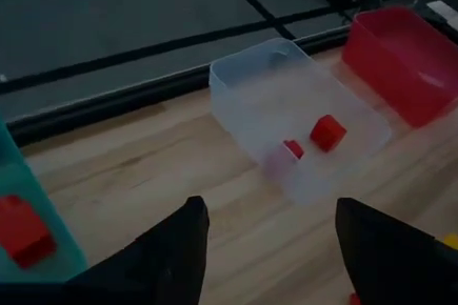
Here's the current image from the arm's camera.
Input: up or down in the picture so the gripper points at the red block at (19, 229)
Output: down
Input: With 70 mm more along my pointing direction, would I still be short of the red block at (19, 229)? Write 1 for yes and 0 for no.
Output: 1
Input: Which way should I jog the tool to line it up with the red block at (19, 229), left or right?
Output: left
